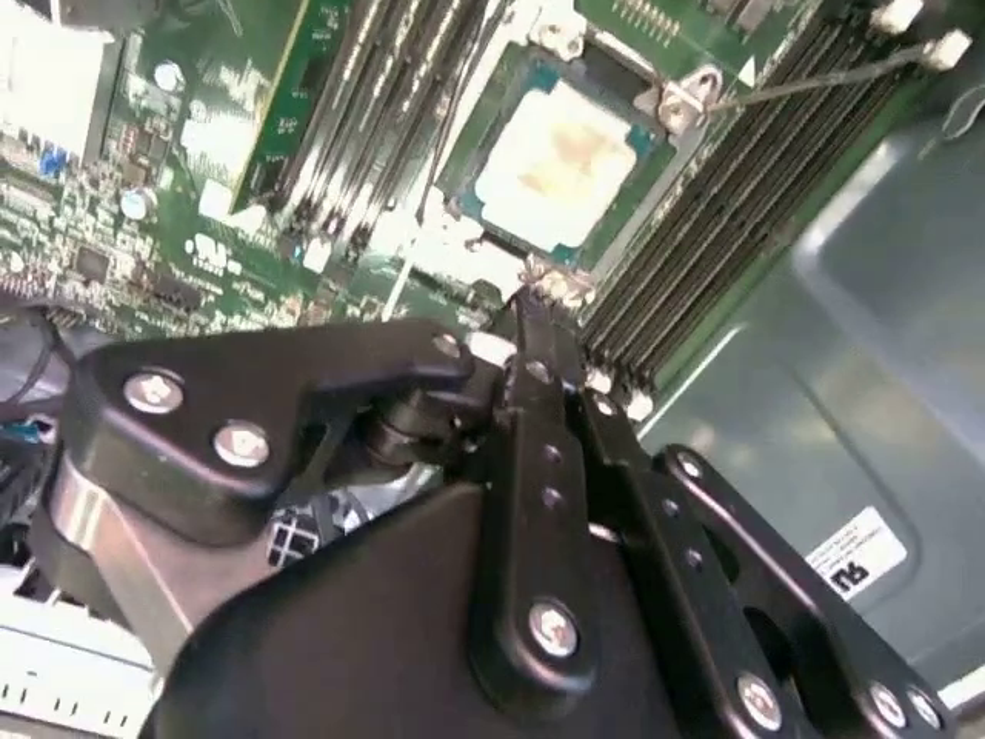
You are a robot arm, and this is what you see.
### With a barrier placed midway between the thin metal lever and the cpu, which side of it in the image, right or left, would the arm reach to grab the cpu?
left

### Is less or more of the thin metal lever found on the photo's right half than on its left half?
more

